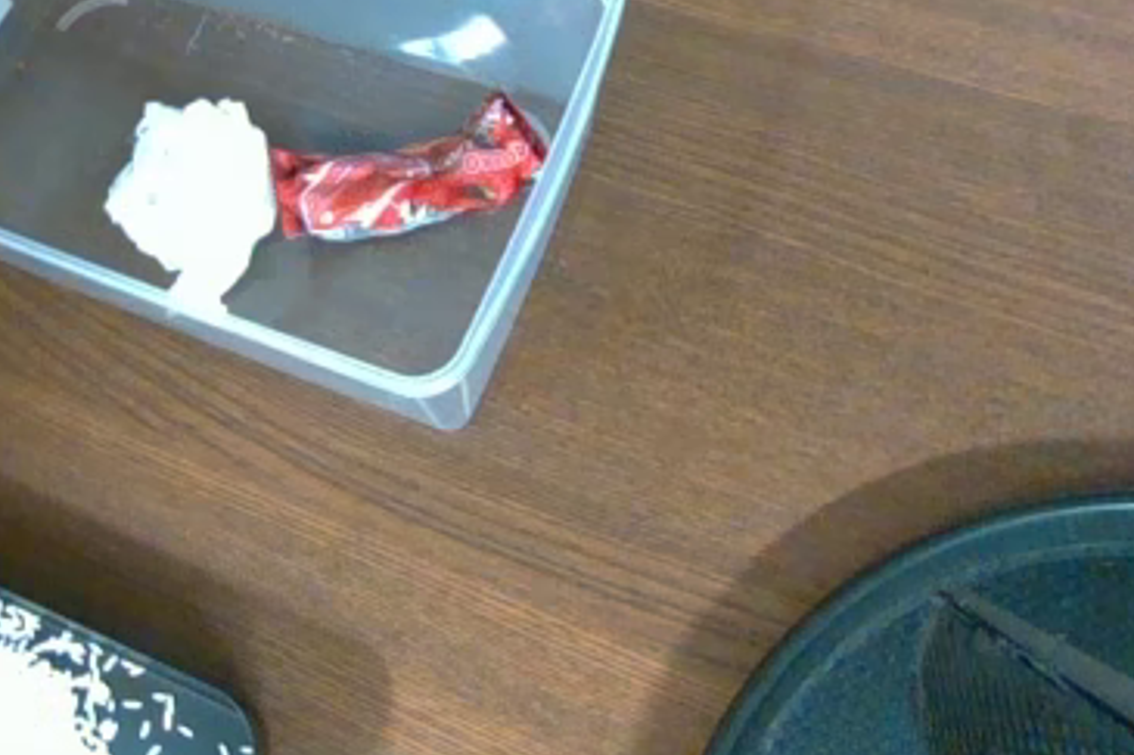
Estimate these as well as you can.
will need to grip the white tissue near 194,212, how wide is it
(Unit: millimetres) Something like 73 millimetres.
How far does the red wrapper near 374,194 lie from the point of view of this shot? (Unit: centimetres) 43.2 centimetres.
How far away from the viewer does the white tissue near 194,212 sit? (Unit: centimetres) It's about 44.3 centimetres away.
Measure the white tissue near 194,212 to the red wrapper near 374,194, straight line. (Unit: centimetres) I get 8.1 centimetres.
